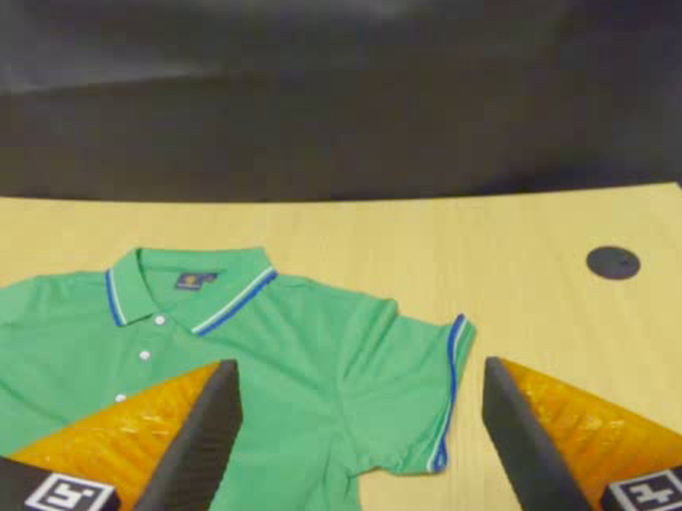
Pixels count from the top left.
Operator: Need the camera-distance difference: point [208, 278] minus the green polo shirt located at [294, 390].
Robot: About 4.9 in.
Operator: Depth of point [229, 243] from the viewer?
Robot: About 21.8 in.
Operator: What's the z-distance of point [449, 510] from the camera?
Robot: About 11.0 in.
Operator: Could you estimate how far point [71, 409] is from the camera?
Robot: About 14.2 in.
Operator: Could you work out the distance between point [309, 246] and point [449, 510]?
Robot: About 13.3 in.
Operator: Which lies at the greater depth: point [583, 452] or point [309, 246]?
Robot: Point [309, 246].
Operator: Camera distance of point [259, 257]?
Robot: About 20.1 in.
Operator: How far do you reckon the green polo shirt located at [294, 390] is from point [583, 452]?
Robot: About 11.8 in.
